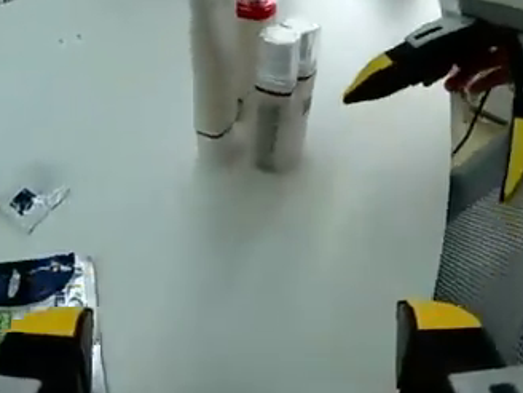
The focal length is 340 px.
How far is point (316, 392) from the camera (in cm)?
15.9
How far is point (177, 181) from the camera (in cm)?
28.6
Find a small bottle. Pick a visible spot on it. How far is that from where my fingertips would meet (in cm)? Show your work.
Where the fingertips would meet: at (227, 282), depth ≈ 12.4 cm
Small bottle: at (279, 42), depth ≈ 22.0 cm
Forward = object depth - fingertip depth = 22.0 - 12.4 = 9.6 cm
Right of the fingertips ≈ 3.3 cm
Down from the fingertips ≈ -12.6 cm
Straight-line distance = √(forward² + right² + down²) = √(9.6² + 3.3² + (-12.6)²) = 16.2 cm
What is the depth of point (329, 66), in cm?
46.3
